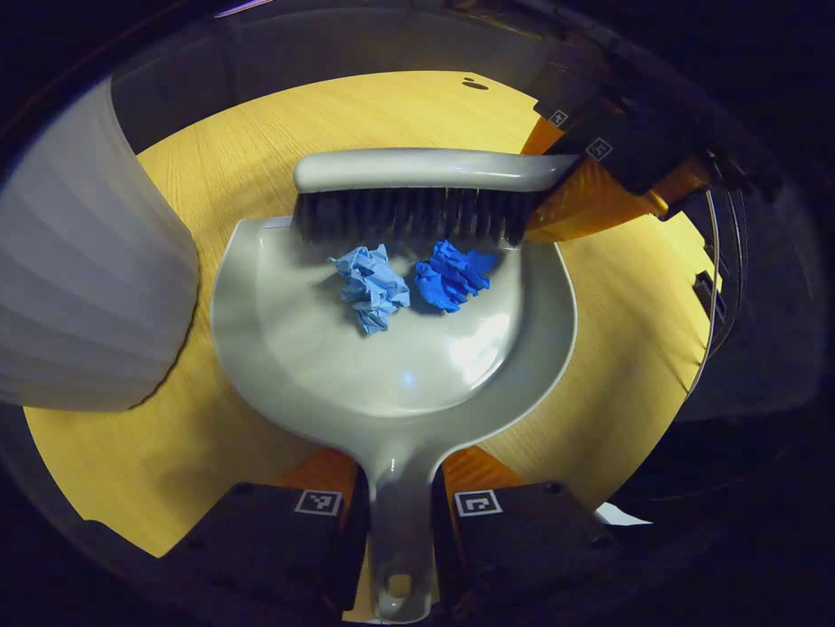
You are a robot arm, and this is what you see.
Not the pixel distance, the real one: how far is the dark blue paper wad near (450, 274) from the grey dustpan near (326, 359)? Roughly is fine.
about 8 cm
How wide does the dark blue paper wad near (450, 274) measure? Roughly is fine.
about 4 cm
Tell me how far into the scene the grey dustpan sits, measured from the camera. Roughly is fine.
about 15 cm
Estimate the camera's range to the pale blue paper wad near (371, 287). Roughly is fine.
about 13 cm
